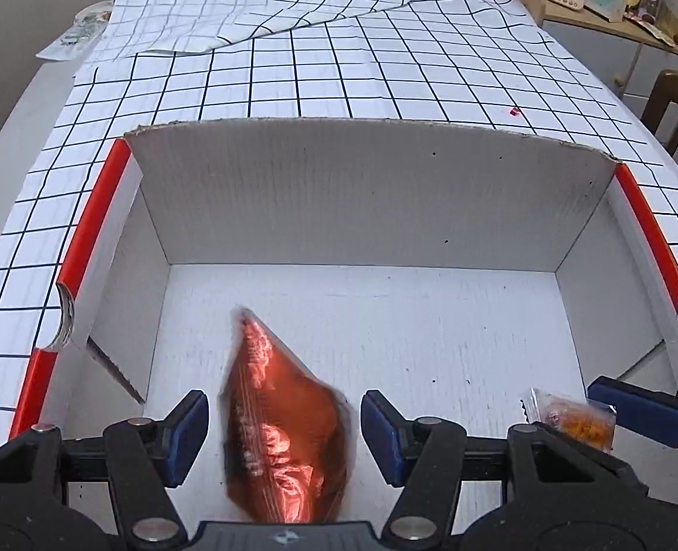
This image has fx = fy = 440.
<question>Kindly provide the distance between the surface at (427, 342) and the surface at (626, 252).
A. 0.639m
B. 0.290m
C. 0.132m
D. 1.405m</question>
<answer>C.</answer>
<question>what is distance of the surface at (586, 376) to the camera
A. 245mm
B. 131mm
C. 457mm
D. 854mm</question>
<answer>A.</answer>
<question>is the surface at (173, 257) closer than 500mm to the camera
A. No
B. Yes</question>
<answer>B.</answer>
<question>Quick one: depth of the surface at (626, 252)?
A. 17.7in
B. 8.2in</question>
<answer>B.</answer>
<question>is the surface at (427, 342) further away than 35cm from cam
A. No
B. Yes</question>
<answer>A.</answer>
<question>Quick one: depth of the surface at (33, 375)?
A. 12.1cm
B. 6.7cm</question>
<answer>A.</answer>
